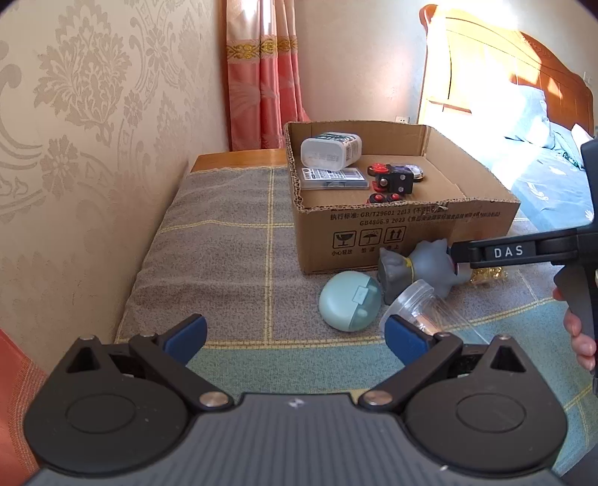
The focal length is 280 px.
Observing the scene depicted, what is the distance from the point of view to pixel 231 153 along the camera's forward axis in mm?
480

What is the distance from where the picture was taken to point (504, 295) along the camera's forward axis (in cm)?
24.0

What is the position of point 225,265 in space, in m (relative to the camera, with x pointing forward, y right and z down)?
(0.273, -0.070, 0.015)

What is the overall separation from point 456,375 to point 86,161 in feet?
0.94

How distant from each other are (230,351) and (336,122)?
36.1cm

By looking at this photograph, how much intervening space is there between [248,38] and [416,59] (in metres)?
1.01

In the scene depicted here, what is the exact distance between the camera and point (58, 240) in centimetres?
15.0

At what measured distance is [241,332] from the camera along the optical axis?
225mm

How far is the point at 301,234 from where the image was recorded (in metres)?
0.23

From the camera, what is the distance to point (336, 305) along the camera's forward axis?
0.725ft

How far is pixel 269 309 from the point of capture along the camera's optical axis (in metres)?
0.24

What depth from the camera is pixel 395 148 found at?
0.44 metres

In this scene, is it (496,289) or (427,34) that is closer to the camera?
(496,289)

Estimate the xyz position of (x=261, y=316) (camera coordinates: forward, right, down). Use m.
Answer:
(0.237, -0.030, 0.057)

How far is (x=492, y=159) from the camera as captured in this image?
0.78 meters

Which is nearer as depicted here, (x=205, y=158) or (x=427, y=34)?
(x=205, y=158)

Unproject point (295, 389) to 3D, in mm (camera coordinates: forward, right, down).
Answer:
(189, 0, 103)

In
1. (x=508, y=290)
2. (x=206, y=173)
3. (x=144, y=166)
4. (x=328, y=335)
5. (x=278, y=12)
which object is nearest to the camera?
(x=328, y=335)

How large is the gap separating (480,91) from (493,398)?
5.244 feet

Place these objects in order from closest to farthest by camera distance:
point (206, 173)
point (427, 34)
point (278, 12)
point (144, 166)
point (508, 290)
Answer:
1. point (508, 290)
2. point (144, 166)
3. point (206, 173)
4. point (278, 12)
5. point (427, 34)

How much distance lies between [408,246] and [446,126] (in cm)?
116.4

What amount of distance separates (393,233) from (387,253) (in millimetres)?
22

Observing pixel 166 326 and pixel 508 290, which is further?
pixel 508 290
